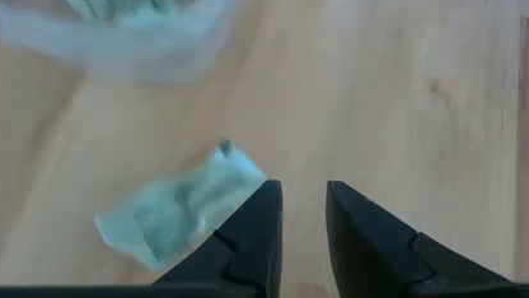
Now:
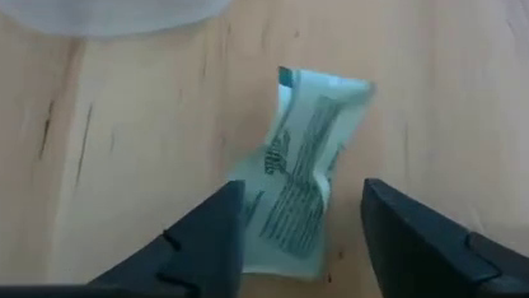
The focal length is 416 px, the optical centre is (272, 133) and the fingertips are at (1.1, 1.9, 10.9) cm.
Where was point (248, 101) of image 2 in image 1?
[195, 148]
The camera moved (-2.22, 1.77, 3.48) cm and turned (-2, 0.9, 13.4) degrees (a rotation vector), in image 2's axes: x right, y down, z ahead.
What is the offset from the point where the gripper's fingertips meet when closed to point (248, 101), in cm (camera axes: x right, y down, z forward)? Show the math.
Match in image 1: (195, 148)
Lens distortion: small
Corrected for the turn = (195, 148) rotated by (2, -0.9, -13.4) degrees = (192, 152)
Disparity in x = 192 − 248 = -56 px
Pixels from centre = 192 − 272 = -80 px
Depth = (focal length × move right − pixels from centre × move ahead) ÷ disparity = (416 × (-2.22) − (-80) × 3.48) ÷ (-56) = (-923.52 − (-278.4)) ÷ (-56) = -645.12 ÷ (-56) = 11.5 cm
Right of the camera = (x − centre x) × depth ÷ focal length = (248 − 272) × 11.5 ÷ 416 = -0.7 cm
Down from the camera = (y − centre y) × depth ÷ focal length = (101 − 133) × 11.5 ÷ 416 = -0.9 cm
Offset = (right, down, depth) − fingertips = (-0.7, -0.9, 11.5) − (1.1, 1.9, 10.9) = (-1.8, -2.8, 0.6) cm
Between the fingers? no
